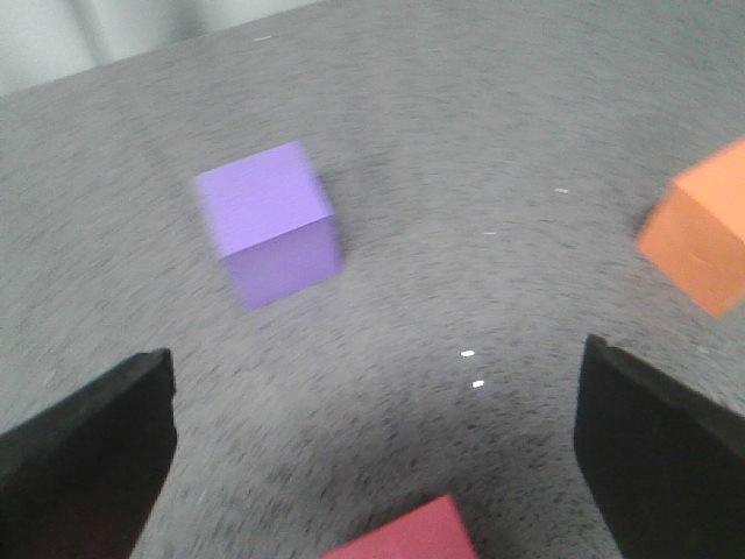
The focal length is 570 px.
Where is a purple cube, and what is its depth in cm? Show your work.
Location: (270, 218)
Opposite edges: (249, 157), (296, 290)
Size in the image = sqrt((296 - 249)^2 + (290 - 157)^2) = 141 px
Actual size: about 8.3 cm
Distance from the camera = focal length * actual size / size in the image = 570 * 8.3 / 141 = 33.6 cm
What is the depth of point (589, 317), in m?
0.327
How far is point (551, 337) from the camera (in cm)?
32.3
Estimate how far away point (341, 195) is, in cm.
39.0
